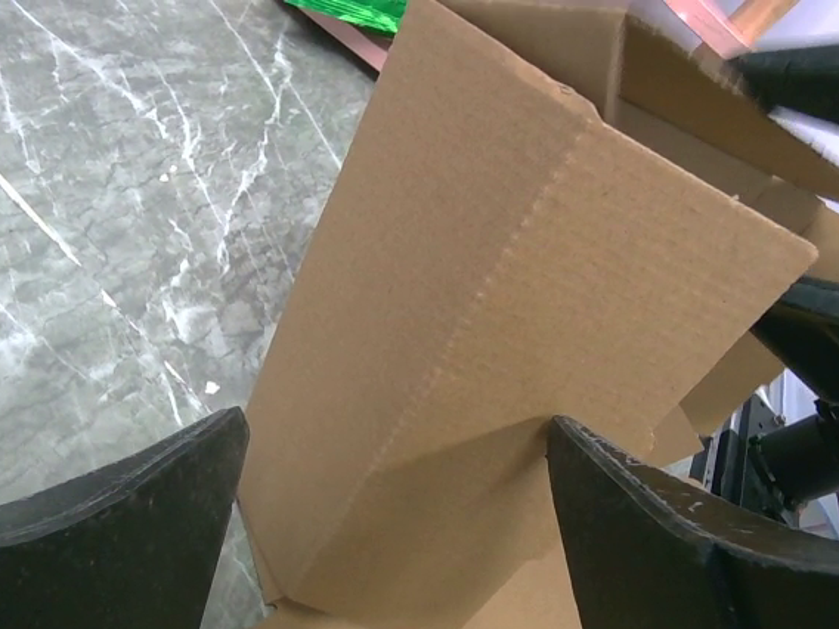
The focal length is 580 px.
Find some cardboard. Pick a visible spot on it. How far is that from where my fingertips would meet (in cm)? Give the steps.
Where the fingertips would meet: pixel (393, 426), depth: about 14.9 cm
Cardboard: pixel (531, 266), depth: about 12.8 cm
Forward = object depth - fingertip depth = 12.8 - 14.9 = -2.1 cm
Right of the fingertips: about 3.1 cm
Down from the fingertips: about -3.8 cm
Distance = sqrt(forward^2 + right^2 + down^2) = sqrt((-2.1)^2 + 3.1^2 + (-3.8)^2) = 5.3 cm
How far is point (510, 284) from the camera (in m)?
0.13
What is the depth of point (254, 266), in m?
0.30
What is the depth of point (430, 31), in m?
0.15
